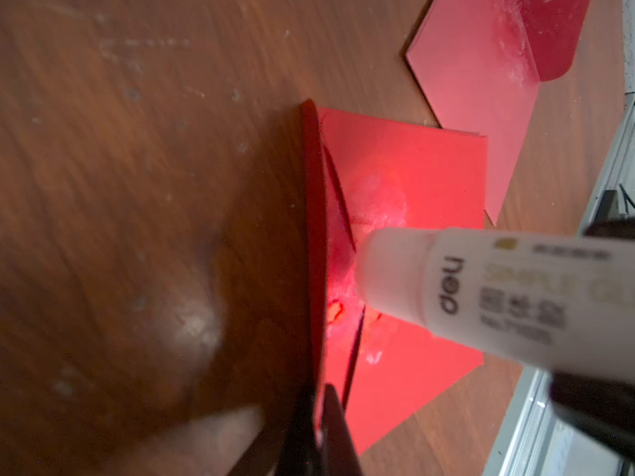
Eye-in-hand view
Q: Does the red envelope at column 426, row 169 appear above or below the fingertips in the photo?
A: above
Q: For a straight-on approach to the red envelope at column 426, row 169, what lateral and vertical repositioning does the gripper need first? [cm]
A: right by 4.3 and up by 4.7
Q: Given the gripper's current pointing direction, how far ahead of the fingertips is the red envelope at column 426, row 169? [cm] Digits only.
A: 5.9
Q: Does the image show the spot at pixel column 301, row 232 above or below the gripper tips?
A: above
